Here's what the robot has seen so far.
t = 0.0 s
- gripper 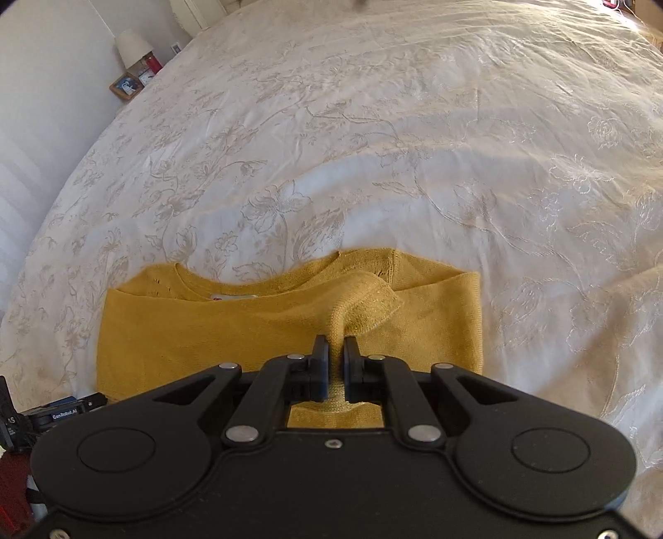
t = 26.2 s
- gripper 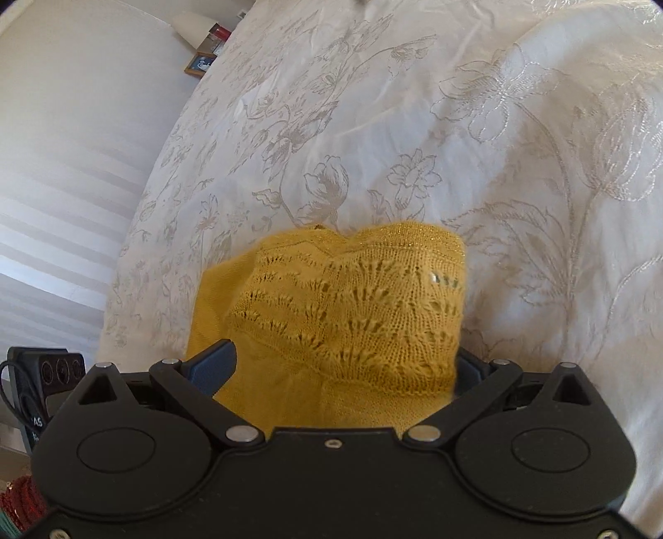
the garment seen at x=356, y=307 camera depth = 12.1 centimetres
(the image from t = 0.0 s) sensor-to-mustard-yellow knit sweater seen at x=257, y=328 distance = 24.4 centimetres
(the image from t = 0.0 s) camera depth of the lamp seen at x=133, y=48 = 102.9 centimetres
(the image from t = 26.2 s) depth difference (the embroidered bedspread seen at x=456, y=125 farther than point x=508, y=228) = 2.7 centimetres
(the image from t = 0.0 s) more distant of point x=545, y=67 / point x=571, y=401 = Point x=545, y=67
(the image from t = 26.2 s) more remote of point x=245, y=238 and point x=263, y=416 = Point x=245, y=238
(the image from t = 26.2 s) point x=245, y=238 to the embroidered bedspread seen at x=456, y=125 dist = 18.8 centimetres
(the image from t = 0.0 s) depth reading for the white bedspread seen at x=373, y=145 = 31.2 centimetres
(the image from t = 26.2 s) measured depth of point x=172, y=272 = 36.8 centimetres
